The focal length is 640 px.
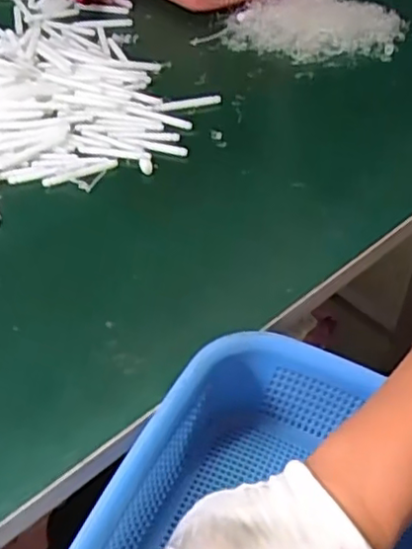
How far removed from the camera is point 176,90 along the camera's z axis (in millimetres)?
591

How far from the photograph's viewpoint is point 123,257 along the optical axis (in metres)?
0.458

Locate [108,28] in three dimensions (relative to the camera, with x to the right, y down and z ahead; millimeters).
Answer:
(-96, -245, 663)

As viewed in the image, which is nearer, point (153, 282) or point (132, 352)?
point (132, 352)

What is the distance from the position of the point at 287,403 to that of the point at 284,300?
0.220ft

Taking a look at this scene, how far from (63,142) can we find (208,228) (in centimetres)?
14.9

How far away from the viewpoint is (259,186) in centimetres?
49.3

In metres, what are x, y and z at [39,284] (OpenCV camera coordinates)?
(-0.110, 0.007, 0.435)

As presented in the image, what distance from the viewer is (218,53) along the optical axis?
0.627 metres

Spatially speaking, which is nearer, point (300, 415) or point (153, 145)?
point (300, 415)

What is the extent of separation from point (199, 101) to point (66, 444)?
1.090 feet

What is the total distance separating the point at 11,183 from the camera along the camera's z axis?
50.5 centimetres

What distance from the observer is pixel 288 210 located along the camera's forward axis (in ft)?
1.560

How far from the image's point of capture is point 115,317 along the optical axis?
41.3 cm

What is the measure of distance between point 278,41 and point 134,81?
145 mm

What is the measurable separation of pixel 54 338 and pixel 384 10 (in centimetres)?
46.7

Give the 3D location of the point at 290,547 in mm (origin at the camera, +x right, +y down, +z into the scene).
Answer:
(39, 126, 290)

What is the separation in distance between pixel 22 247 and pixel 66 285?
0.170 ft

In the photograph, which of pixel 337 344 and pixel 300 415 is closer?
pixel 300 415

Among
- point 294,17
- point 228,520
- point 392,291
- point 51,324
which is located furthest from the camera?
point 392,291

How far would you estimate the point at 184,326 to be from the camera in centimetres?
40.8

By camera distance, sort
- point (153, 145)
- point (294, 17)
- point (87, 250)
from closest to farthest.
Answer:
point (87, 250) < point (153, 145) < point (294, 17)

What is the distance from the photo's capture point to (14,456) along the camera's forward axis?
353mm
